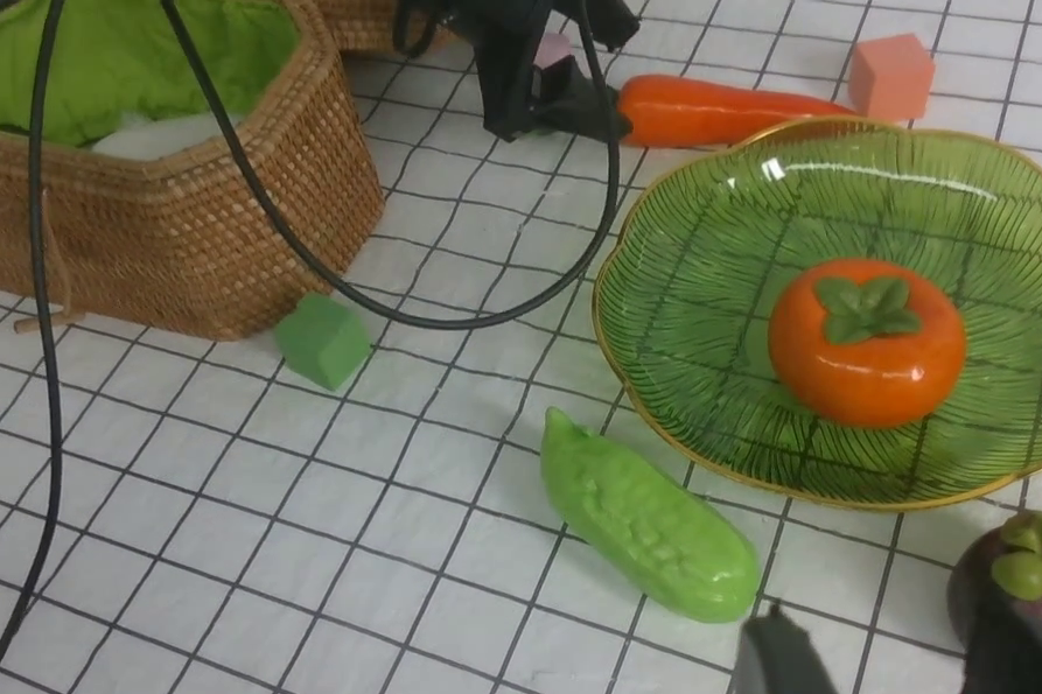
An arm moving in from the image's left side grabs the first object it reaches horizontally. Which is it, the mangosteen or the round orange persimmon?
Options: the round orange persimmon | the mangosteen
the round orange persimmon
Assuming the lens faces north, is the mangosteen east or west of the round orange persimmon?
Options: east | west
east
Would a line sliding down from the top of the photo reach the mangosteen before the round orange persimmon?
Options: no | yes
no
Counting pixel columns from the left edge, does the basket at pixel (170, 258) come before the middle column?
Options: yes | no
yes
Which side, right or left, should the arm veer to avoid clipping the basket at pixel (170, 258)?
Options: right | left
right
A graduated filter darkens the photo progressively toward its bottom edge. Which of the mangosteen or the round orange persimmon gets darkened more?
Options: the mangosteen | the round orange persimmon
the mangosteen
